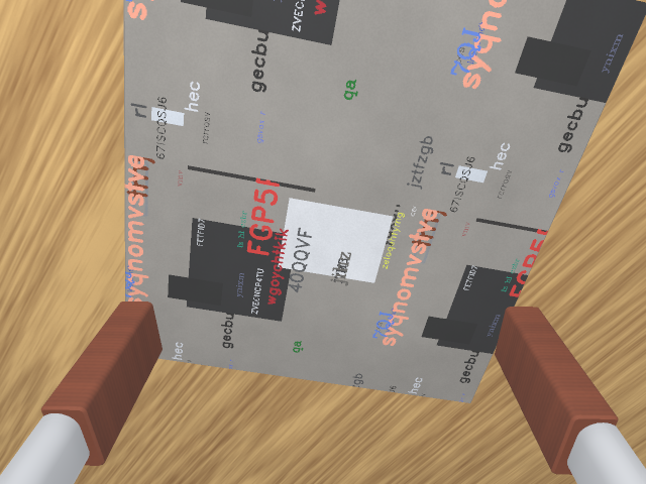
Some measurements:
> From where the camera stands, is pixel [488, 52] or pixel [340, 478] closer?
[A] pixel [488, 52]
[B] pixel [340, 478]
A
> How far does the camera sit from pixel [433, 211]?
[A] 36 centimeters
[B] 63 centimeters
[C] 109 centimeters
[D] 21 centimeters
D
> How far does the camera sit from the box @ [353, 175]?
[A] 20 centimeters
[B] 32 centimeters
A
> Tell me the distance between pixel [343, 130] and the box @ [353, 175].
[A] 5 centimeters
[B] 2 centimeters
B
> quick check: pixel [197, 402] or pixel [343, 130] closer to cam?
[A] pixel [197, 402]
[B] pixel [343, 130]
B
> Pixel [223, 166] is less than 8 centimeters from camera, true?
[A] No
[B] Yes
A
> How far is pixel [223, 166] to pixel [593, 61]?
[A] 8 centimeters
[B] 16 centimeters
B
